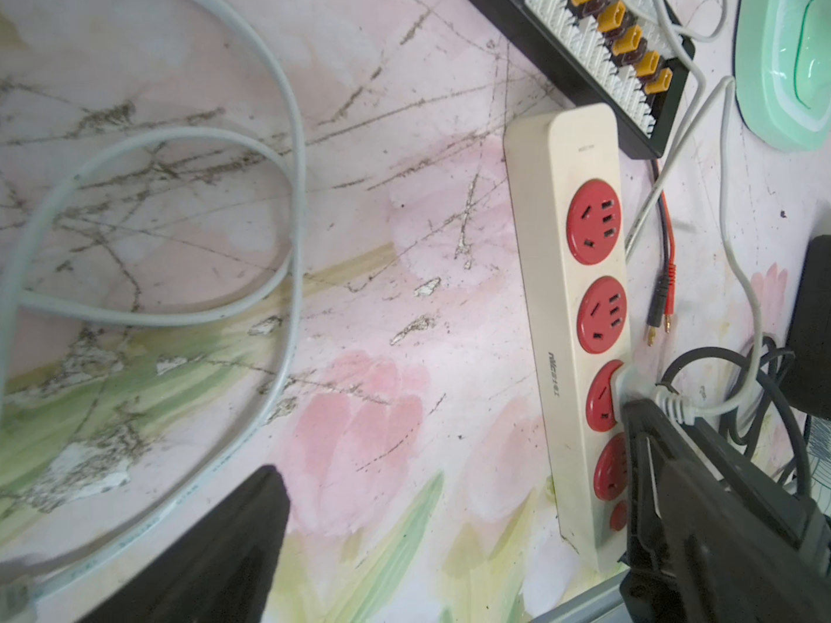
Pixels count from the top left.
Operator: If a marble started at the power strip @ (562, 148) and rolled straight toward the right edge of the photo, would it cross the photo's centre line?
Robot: no
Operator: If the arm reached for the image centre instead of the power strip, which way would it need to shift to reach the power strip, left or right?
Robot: right
